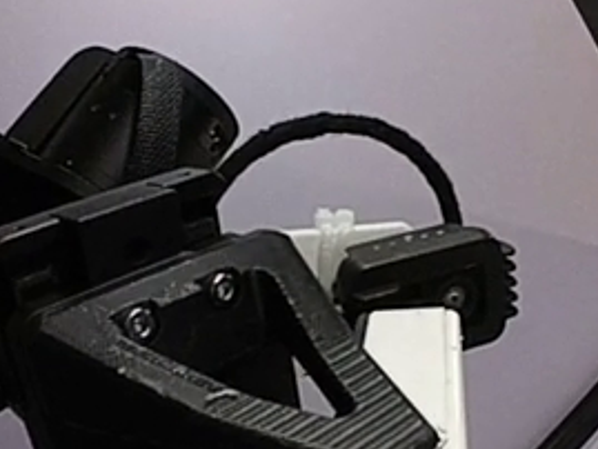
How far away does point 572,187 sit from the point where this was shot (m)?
I'd estimate 0.804 m.
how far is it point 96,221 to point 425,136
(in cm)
~59.5 cm
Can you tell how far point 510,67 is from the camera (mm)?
About 749 mm.
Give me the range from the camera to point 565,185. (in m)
Point 565,185 sits about 0.798 m away.
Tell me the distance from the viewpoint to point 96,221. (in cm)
16.2 cm, roughly.
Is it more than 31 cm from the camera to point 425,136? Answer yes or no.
yes
